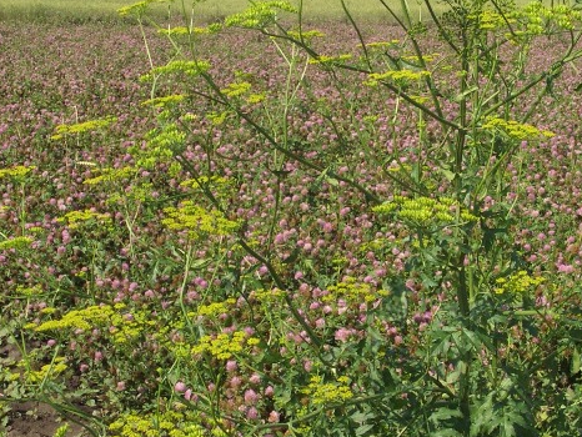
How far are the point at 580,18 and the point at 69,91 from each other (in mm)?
10684

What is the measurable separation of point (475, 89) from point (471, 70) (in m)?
1.34

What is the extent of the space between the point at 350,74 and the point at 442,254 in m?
9.63

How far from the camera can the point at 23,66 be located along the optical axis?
15.6 m

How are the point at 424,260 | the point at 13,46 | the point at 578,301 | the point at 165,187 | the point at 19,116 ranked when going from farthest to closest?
the point at 13,46 > the point at 19,116 > the point at 165,187 > the point at 578,301 > the point at 424,260

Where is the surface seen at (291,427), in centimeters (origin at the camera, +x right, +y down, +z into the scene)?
(0, 80, 328)

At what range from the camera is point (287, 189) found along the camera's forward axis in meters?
7.97

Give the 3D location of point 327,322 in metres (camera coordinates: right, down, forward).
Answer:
(0.22, 0.62, 5.14)

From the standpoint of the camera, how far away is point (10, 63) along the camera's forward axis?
1613cm

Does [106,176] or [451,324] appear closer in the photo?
[451,324]

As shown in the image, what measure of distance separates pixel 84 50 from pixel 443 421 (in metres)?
16.9

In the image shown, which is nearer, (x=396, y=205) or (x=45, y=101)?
(x=396, y=205)

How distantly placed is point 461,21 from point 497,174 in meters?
0.60

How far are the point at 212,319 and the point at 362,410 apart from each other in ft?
5.02

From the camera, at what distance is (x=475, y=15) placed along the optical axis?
3.26m

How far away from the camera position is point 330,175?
10.8ft

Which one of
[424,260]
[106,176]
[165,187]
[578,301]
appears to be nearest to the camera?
[424,260]

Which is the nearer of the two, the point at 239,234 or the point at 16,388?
the point at 239,234

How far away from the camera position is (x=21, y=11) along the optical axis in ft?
106

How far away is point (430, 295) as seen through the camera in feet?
15.2

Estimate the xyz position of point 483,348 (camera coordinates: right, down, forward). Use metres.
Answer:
(0.77, 0.52, 3.42)

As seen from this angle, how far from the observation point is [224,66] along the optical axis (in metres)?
15.4

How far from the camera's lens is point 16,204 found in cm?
817
